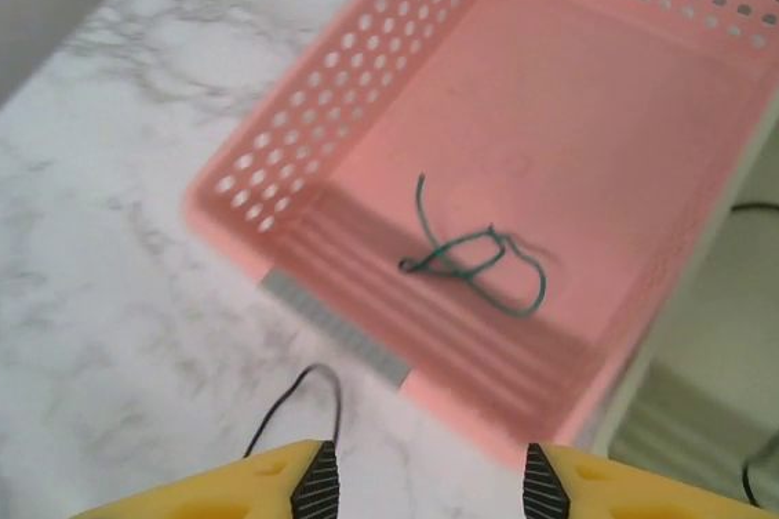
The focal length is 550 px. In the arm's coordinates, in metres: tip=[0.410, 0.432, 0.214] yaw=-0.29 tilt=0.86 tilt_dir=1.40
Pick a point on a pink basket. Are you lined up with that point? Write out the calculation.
Pink basket: at (574, 82)
Where the gripper would land if it went straight down: (484, 480)
Offset right in the image ~ 0.066 m
Offset up in the image ~ 0.236 m
Image right, in the arm's axes = (cos(yaw), sin(yaw)) = (cos(-0.29), sin(-0.29)) = (0.958, -0.286)
Image up, in the arm's axes = (-sin(yaw), cos(yaw)) = (0.286, 0.958)
Move = offset right * image right + offset up * image up = 0.066 * (0.958, -0.286) + 0.236 * (0.286, 0.958) = (0.131, 0.207) m
Target = tip + move = (0.410, 0.432) + (0.131, 0.207) = (0.541, 0.639) m
Distance to move = sqrt(0.131**2 + 0.207**2) = 0.245 m
Lined up (within 0.02 m)? 0.245 >= 0.02, so no
